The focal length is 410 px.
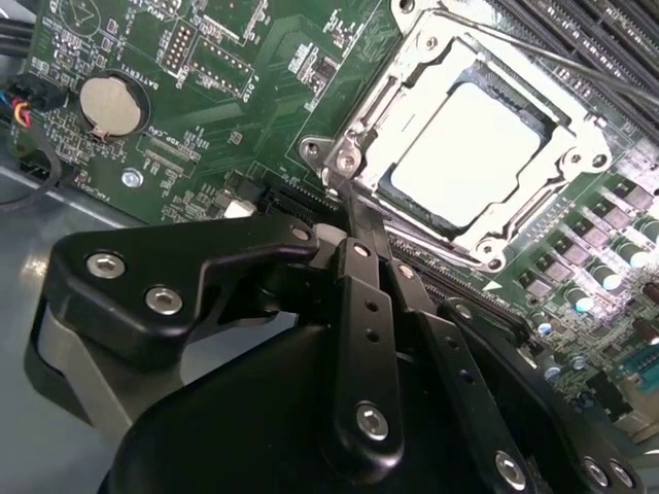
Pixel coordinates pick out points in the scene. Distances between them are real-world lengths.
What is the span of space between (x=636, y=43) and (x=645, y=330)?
0.135 m

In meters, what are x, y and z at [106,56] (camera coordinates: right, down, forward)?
(-0.075, -0.064, 0.136)

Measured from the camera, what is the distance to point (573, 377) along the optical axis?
8.73 inches

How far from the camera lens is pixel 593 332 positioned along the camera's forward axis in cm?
20.4

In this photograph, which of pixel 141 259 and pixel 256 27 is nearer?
pixel 141 259

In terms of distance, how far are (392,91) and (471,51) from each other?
2.7 cm

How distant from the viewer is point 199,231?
0.303 ft

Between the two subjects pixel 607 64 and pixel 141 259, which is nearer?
pixel 141 259

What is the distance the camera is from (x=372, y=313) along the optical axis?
0.090 m

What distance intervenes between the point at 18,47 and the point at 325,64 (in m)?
0.110

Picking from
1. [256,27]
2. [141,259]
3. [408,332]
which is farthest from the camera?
[256,27]

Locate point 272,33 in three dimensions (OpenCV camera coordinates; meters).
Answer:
(-0.018, -0.070, 0.134)

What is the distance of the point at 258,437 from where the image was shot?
0.061 meters

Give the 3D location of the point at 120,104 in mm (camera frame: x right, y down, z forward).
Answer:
(-71, -48, 138)

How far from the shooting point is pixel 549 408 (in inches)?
3.52

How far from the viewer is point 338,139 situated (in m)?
0.148

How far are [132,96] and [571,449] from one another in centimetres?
15.7

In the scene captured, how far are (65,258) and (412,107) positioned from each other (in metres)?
0.114

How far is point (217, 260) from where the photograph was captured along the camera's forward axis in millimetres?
87

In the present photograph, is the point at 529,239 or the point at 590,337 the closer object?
the point at 529,239

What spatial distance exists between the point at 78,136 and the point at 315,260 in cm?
10.7

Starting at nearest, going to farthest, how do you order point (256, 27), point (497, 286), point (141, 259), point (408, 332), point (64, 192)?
1. point (141, 259)
2. point (408, 332)
3. point (256, 27)
4. point (64, 192)
5. point (497, 286)

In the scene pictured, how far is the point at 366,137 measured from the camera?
0.146 m
